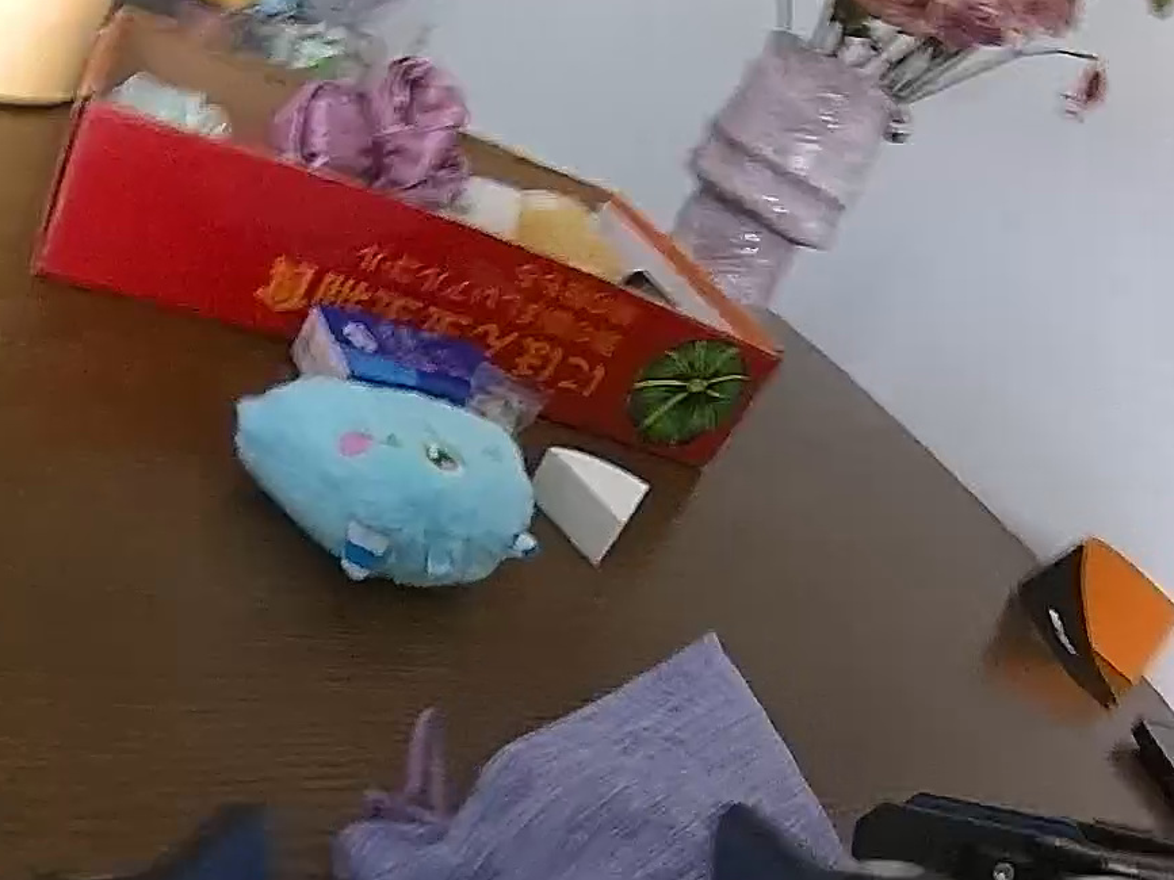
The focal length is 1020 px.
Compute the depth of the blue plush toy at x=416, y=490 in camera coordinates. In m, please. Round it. It's roughly 0.27 meters from the lens.
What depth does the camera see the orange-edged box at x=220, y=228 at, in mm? Roughly 345 millimeters from the viewpoint.
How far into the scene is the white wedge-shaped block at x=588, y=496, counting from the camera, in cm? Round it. That's 36 centimeters.
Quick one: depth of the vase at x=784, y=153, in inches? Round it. Maybe 28 inches.
